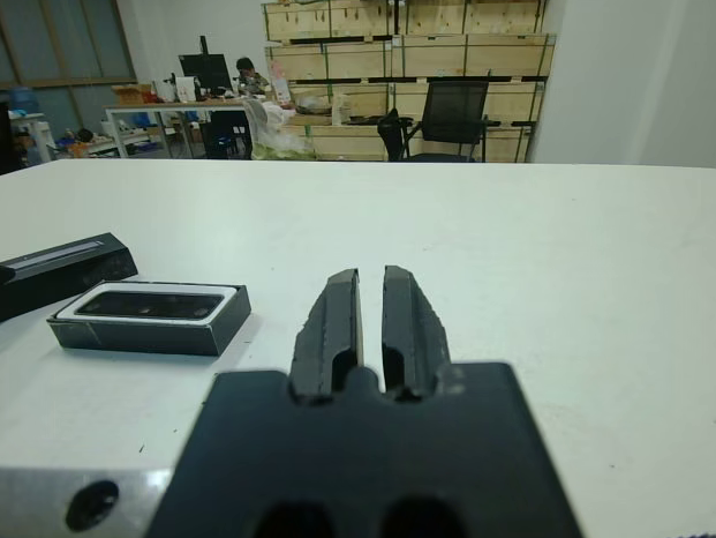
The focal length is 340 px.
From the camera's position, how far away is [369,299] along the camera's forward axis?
25.7 centimetres

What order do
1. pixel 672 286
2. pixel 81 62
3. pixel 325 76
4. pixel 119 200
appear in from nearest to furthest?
1. pixel 672 286
2. pixel 119 200
3. pixel 325 76
4. pixel 81 62

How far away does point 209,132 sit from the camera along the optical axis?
348.1 centimetres

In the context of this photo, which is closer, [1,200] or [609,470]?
[609,470]

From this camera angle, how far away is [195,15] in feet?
12.010

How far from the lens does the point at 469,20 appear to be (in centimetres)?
234.8

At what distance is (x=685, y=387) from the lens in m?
0.174

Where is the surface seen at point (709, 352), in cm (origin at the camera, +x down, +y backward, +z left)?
(5.1, -19.6, -21.8)

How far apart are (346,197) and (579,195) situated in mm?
324

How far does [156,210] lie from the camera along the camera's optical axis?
46.0cm

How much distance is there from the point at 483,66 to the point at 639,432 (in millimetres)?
2564

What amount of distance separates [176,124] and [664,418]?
4.445 m

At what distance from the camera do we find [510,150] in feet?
7.815

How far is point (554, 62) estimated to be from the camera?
6.709ft

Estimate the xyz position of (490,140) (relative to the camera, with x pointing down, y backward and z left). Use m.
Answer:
(-0.883, -2.381, -0.914)

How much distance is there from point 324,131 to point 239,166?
7.224 feet

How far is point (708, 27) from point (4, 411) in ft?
8.438

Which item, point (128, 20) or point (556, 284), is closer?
point (556, 284)

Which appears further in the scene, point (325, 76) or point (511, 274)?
point (325, 76)

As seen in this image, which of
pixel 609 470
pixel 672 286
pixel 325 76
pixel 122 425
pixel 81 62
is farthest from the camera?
pixel 81 62

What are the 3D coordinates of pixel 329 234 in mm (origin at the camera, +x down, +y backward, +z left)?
(-36, -372, 31)

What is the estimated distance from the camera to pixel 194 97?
3.266 meters

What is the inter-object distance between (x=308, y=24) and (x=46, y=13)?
2.940m
